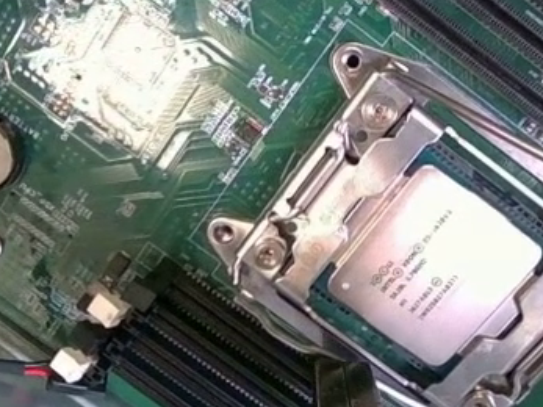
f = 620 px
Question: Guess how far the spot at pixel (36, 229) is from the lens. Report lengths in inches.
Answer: 6.9

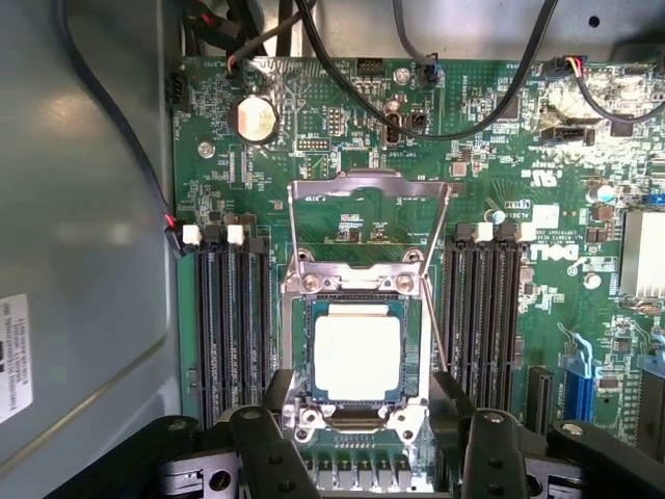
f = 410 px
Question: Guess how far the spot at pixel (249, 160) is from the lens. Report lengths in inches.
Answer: 7.8

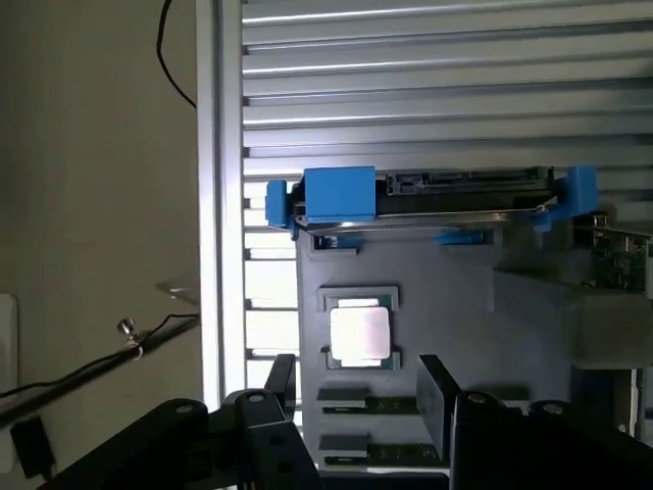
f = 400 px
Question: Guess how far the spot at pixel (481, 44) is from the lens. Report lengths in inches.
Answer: 11.5

